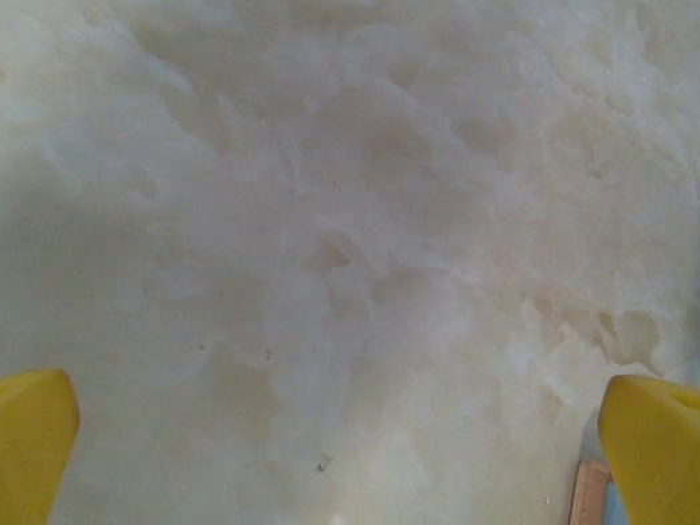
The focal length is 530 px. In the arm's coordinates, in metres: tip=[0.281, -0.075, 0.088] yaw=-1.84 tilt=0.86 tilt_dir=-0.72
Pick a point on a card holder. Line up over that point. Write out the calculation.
Card holder: pixel (589, 492)
Where the gripper would land: (224, 385)
Gap right in the image ≈ 0.146 m
Gap up in the image ≈ -0.042 m
Image right, in the arm's axes = (cos(yaw), sin(yaw)) = (cos(-1.84), sin(-1.84)) = (-0.266, -0.964)
Image up, in the arm's axes = (-sin(yaw), cos(yaw)) = (0.964, -0.266)
Move = gap right * image right + gap up * image up = 0.146 * (-0.266, -0.964) + (-0.042) * (0.964, -0.266) = (-0.079, -0.130) m
New position = tip + move = (0.281, -0.075) + (-0.079, -0.130) = (0.202, -0.205) m
Length of the move = sqrt((-0.079)^2 + (-0.130)^2) = 0.152 m
Lined up already (within 0.02 m)? 0.152 >= 0.02, so no
